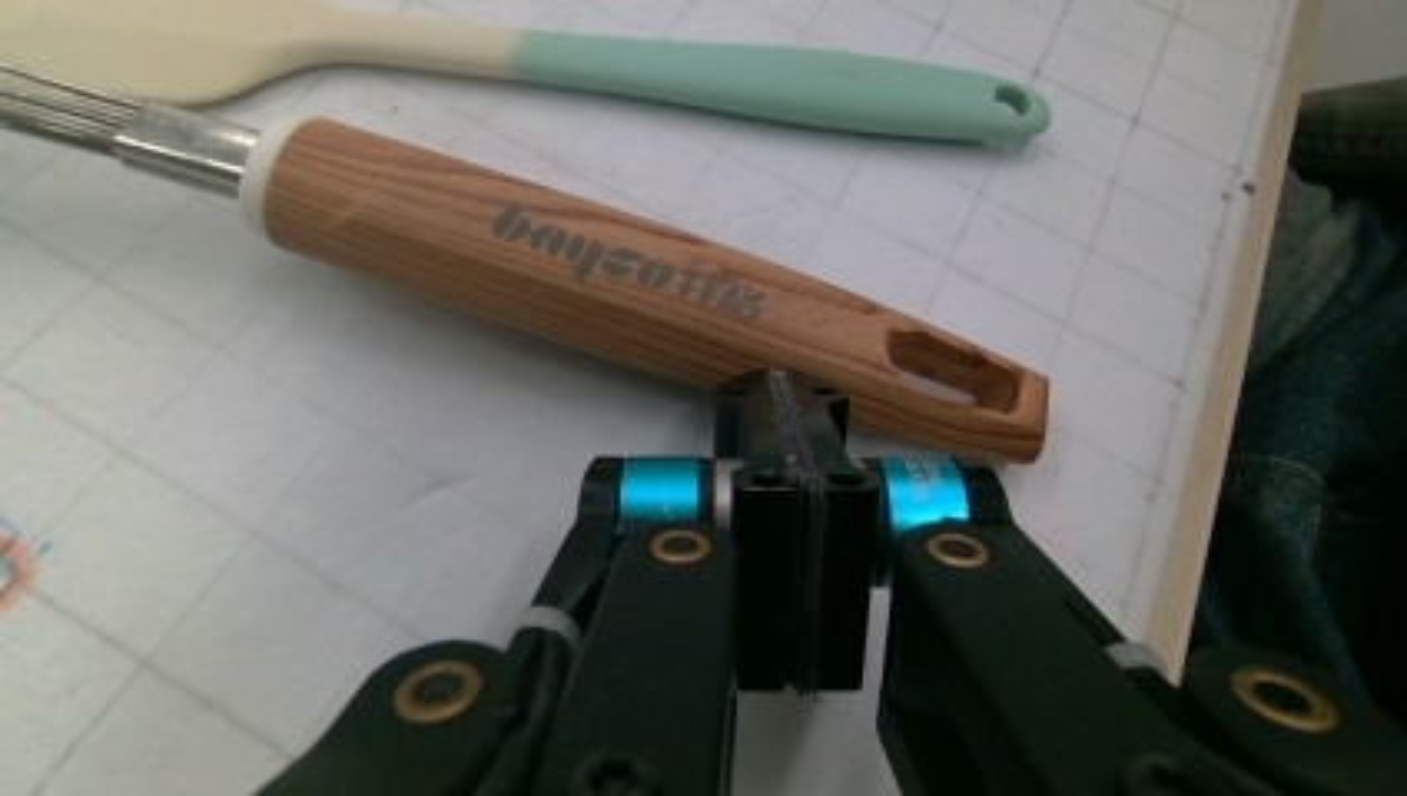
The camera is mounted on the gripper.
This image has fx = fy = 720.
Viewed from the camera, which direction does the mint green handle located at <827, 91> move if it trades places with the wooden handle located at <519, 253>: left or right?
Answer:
left
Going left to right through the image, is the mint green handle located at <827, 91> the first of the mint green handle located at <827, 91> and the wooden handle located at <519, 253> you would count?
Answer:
no
